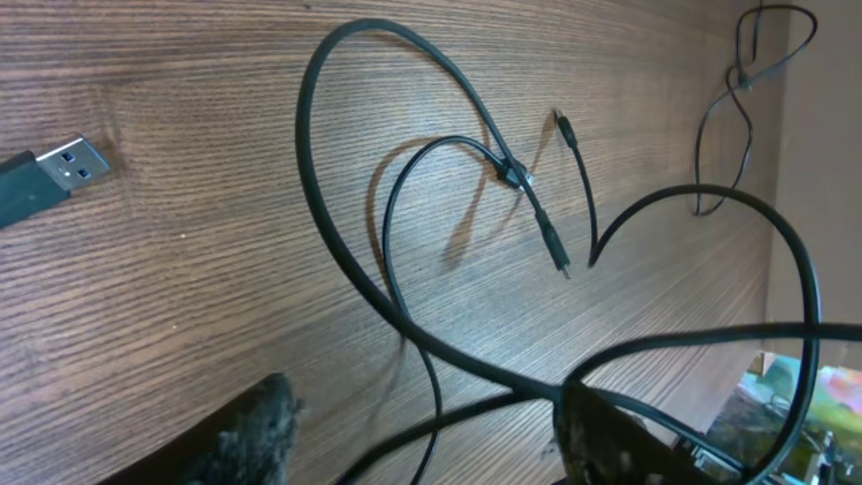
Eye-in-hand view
Lining my fingers up with the USB plug at <41, 179> takes a sideways move of 11.4 centimeters left.
Only counting the approach direction, the USB plug at <41, 179> is forward of the fingertip plane by 5.2 centimeters.
In my own camera frame, to point at the USB plug at <41, 179> I have to go up.
